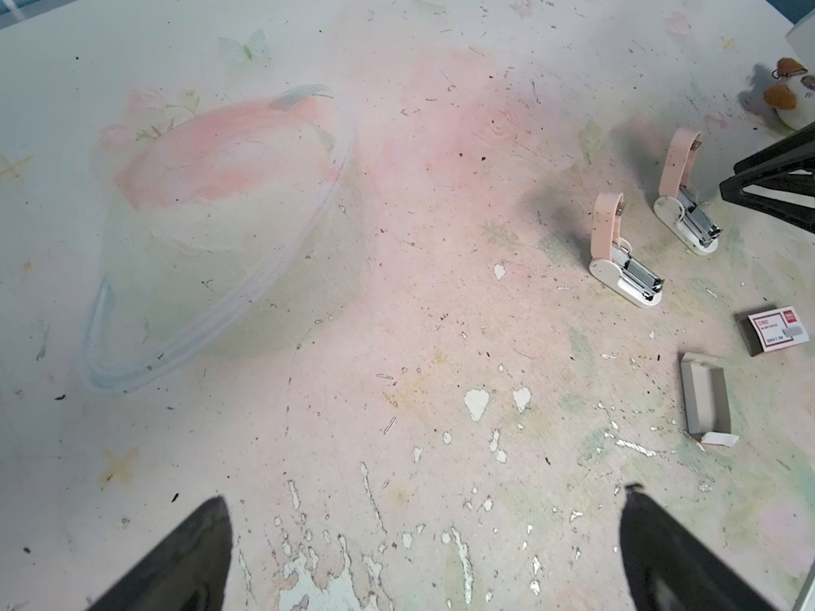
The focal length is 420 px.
If the camera rolled a full turn around its lens axis, which side of the image would the white-and-red labelled box @ (777, 327) be on, left or right?
Answer:
Right.
Would the centre of the photo get closer to the pale card tray @ (687, 387) if the pale card tray @ (687, 387) were nudged slightly leftward?
Answer:
Yes.
